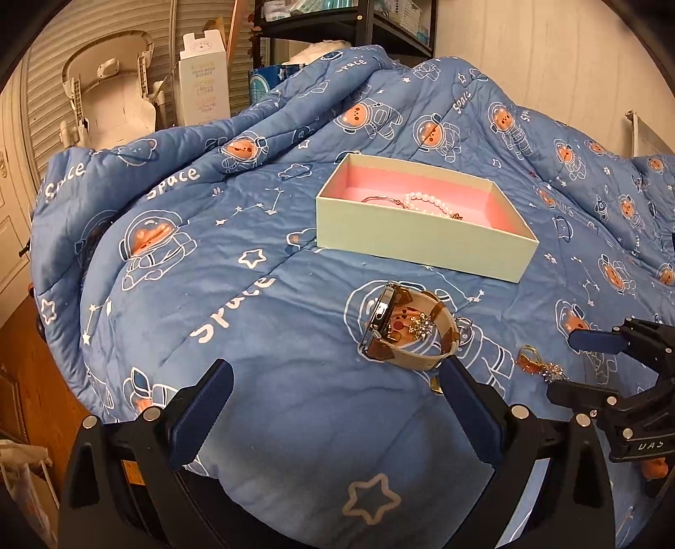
[INFO] point (443, 205) z distance from camera (cm): 29.6
[INFO] relative depth point (457, 412) wrt point (188, 451) (cm): 2.4
[INFO] sensor-to-point (473, 470) distance (cm): 9.3
[INFO] point (502, 416) camera range (cm): 6.3
